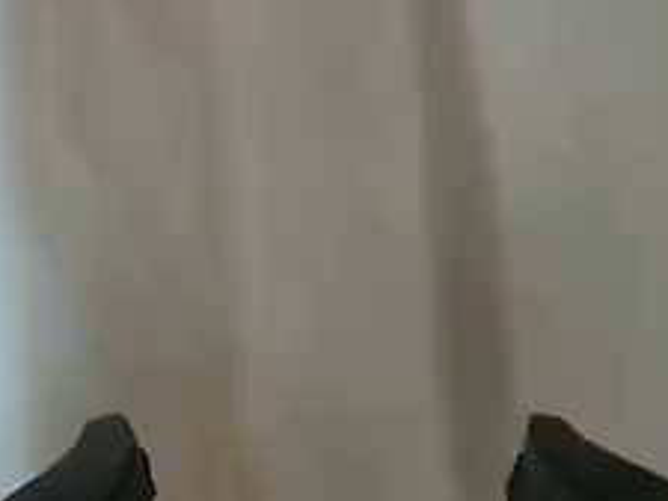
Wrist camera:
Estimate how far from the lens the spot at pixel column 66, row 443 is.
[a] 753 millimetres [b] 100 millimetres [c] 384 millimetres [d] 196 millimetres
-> d
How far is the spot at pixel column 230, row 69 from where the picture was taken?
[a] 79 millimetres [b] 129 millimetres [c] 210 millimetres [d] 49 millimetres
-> c
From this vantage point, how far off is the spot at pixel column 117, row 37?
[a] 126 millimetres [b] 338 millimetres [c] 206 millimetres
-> c
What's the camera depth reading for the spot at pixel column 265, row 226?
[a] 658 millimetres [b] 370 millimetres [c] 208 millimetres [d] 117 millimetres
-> c
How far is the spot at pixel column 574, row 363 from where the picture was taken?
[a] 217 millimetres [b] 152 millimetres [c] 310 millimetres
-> a
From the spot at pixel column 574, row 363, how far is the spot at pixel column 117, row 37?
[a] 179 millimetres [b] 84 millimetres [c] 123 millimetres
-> c
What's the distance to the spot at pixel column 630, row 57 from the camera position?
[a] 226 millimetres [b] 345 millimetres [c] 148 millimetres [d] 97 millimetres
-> a
